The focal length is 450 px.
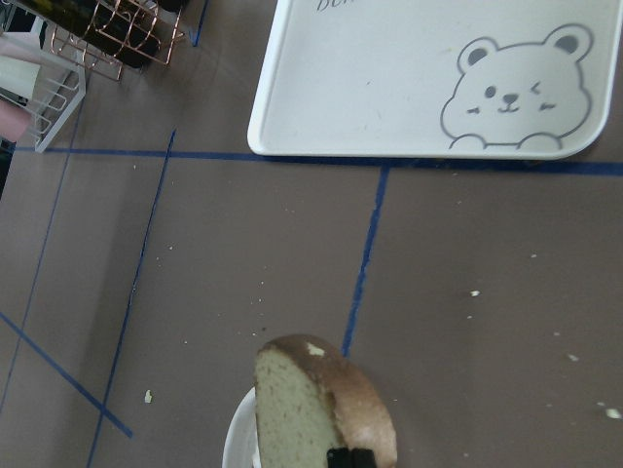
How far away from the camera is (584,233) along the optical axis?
0.32 metres

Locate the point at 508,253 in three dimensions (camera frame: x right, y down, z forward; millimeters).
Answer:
(154, 16, 352)

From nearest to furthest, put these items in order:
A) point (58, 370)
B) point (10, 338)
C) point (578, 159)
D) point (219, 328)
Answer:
point (578, 159), point (219, 328), point (58, 370), point (10, 338)

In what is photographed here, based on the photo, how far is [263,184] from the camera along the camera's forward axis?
55.2 cm

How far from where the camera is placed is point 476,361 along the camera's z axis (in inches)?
13.90

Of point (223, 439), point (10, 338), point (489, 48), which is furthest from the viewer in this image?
point (10, 338)

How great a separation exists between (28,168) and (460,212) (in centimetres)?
117.7

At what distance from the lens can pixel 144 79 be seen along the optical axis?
818mm

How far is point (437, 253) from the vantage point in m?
0.39

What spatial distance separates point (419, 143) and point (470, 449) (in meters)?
0.26

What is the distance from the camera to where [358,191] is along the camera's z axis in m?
0.46

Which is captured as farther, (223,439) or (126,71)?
(126,71)

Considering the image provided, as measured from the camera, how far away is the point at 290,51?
562 mm

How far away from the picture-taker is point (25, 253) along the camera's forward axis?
1060 millimetres

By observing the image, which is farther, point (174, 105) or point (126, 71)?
point (126, 71)

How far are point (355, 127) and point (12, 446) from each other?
3.135ft

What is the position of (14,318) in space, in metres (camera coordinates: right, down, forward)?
(-0.686, 0.198, 1.031)

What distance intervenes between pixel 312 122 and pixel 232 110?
0.543 feet

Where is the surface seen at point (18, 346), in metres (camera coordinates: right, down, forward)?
(-0.642, 0.250, 0.981)

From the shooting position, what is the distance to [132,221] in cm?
75.0

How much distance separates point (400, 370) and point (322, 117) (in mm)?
281

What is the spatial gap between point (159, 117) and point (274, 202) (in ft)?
1.13

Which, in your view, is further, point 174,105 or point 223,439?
point 174,105
